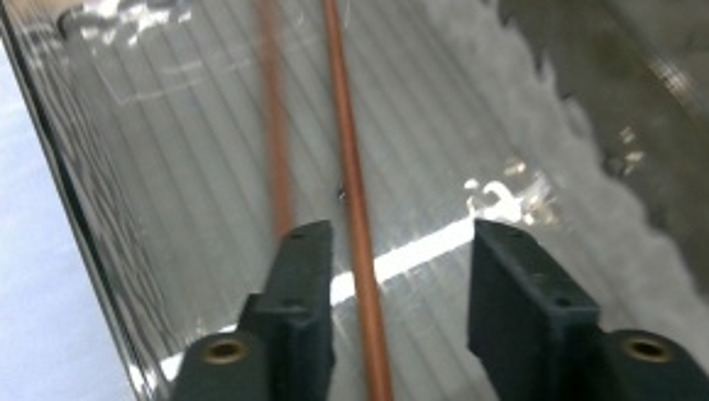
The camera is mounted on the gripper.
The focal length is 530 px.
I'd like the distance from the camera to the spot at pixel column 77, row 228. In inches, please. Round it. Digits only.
4
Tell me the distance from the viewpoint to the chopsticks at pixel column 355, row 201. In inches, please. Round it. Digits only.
8
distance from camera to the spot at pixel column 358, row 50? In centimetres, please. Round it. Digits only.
23
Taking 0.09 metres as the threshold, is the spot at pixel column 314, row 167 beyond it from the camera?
yes
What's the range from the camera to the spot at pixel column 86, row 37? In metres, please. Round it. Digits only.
0.22
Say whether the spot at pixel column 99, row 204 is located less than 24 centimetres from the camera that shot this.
yes
